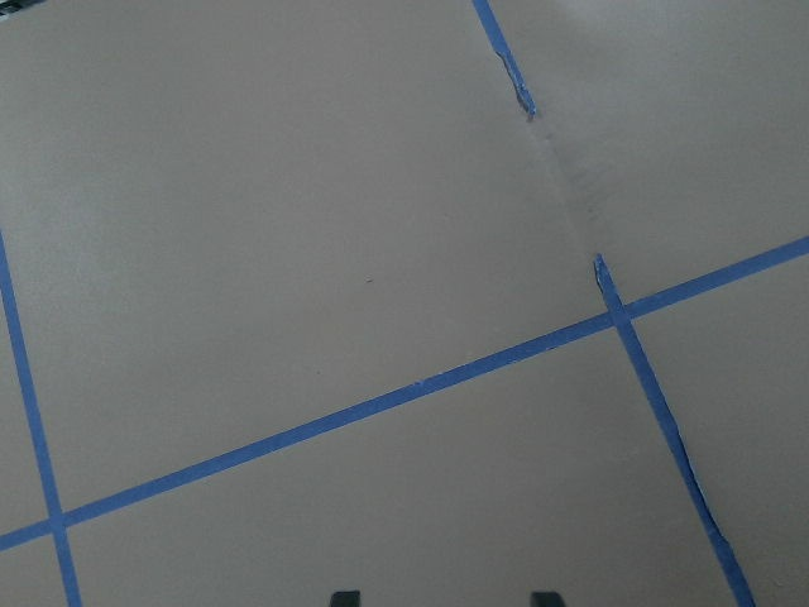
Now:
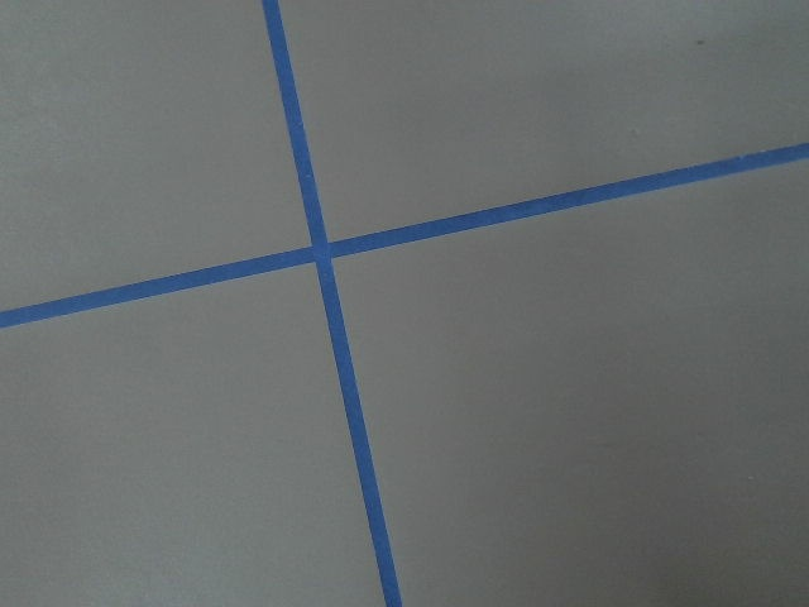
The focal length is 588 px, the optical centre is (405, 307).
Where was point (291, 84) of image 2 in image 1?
[28, 373]
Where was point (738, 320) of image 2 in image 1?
[440, 546]
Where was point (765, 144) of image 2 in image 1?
[442, 366]
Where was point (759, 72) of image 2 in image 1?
[427, 299]
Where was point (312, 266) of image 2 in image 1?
[50, 537]
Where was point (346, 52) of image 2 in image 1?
[71, 339]
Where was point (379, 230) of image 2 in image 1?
[104, 496]
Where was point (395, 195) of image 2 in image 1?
[115, 461]
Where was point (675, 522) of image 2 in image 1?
out of view
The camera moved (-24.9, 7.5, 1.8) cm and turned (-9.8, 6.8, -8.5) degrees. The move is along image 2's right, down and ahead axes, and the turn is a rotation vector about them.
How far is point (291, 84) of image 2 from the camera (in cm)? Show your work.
Same point in image 1: (28, 373)
Lens distortion: small
Corrected for the turn = (28, 373) rotated by (9.8, -6.8, 8.5) degrees = (-79, 206)
Parallax in x = -79 - 291 = -370 px
Pixels from centre = -79 - 405 = -484 px
Depth = (focal length * move right - pixels from centre * move ahead) / parallax = (588 * (-24.9) - (-484) * 1.8) / (-370) = (-14641.2 - (-871.2)) / (-370) = -13770 / (-370) = 37.2 cm
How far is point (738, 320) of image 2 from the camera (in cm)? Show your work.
Same point in image 1: (440, 546)
Lens distortion: small
Corrected for the turn = (440, 546) rotated by (9.8, -6.8, 8.5) degrees = (343, 434)
Parallax in x = 343 - 738 = -395 px
Pixels from centre = 343 - 405 = -62 px
Depth = (focal length * move right - pixels from centre * move ahead) / parallax = (588 * (-24.9) - (-62) * 1.8) / (-395) = (-14641.2 - (-111.6)) / (-395) = -14529.6 / (-395) = 36.8 cm
